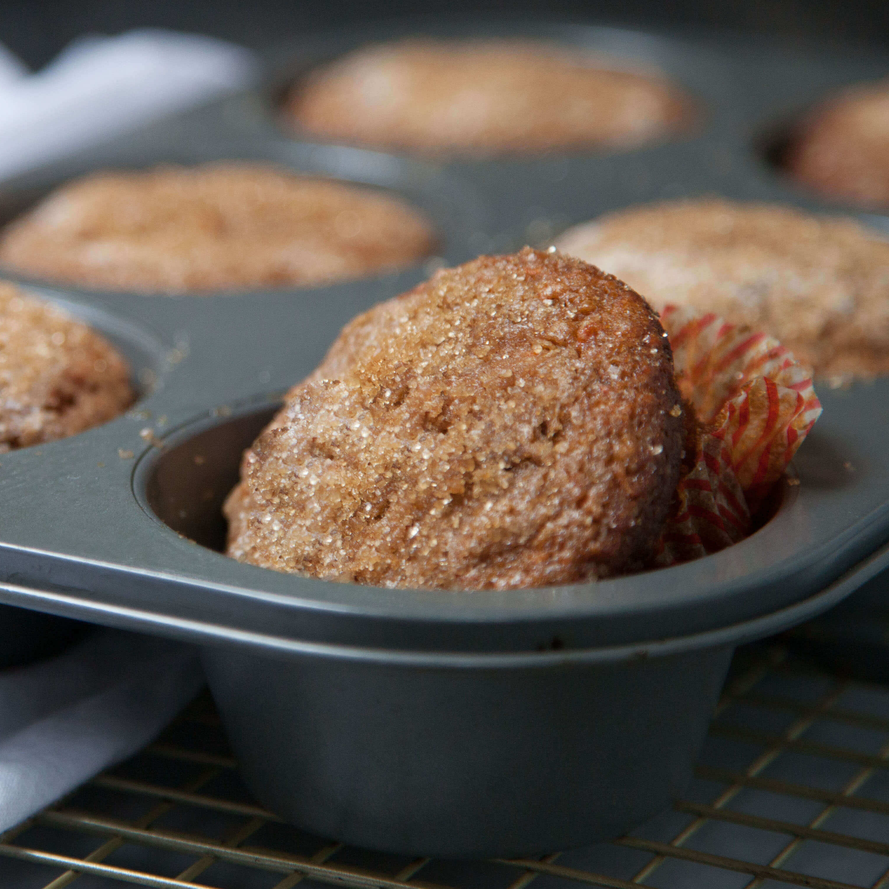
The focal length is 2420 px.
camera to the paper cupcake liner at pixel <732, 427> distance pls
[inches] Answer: 11.5
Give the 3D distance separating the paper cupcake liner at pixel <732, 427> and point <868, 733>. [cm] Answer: 5.7
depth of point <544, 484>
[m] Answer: 0.276
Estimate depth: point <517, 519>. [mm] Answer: 276
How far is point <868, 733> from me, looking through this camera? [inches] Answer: 12.7
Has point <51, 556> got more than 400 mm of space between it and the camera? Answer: No
